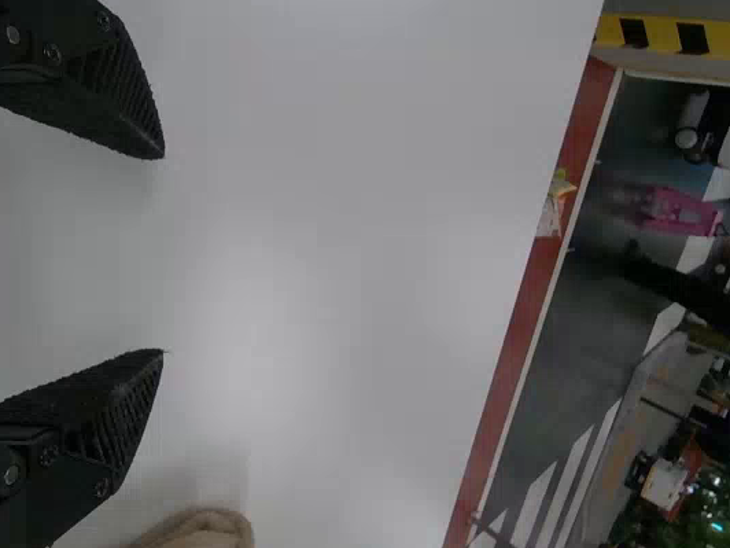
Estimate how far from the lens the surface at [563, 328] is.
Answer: About 11.9 ft.
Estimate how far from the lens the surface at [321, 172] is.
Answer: About 1.0 ft.
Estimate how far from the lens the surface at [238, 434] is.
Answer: About 1.1 ft.
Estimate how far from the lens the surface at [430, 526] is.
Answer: About 2.1 ft.
